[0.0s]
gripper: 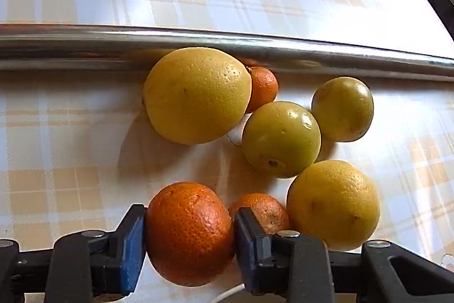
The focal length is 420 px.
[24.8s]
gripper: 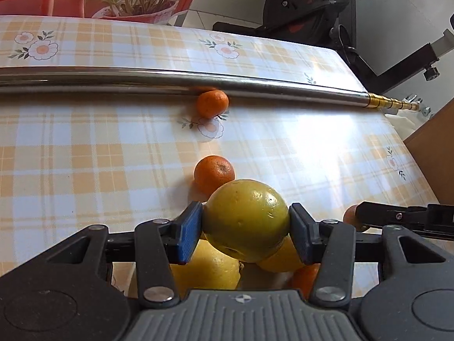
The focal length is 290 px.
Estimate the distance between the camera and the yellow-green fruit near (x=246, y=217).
5.1 inches
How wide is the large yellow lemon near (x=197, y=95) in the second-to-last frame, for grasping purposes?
2.3 inches
